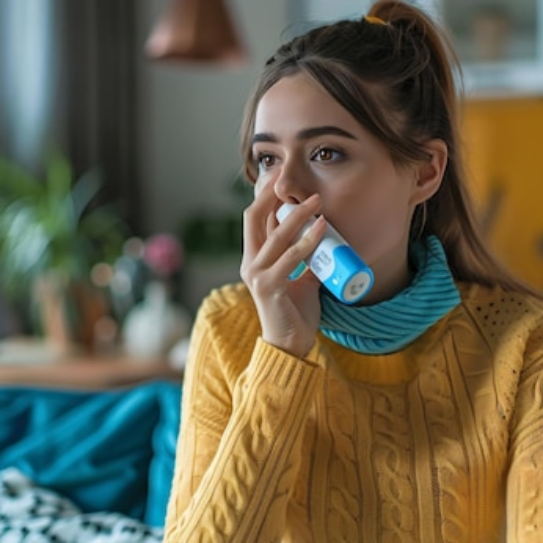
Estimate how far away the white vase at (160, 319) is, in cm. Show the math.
Edge pixels: (126, 352), (178, 306)
Actual size ≈ 19.4 cm
Size in pixels = √((178 - 126)² + (352 - 306)²) = 69 px
Focal length ≈ 1190 px
Distance from the camera = focal length × actual size / size in pixels = 1190 × 19.4 / 69 = 334.6 cm
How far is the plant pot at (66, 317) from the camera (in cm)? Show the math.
Edge pixels: (60, 274), (60, 352)
Actual size ≈ 22.2 cm
Size in pixels = 352 - 274 = 78 px
Distance from the camera = focal length × actual size / size in pixels = 1190 × 22.2 / 78 = 338.7 cm
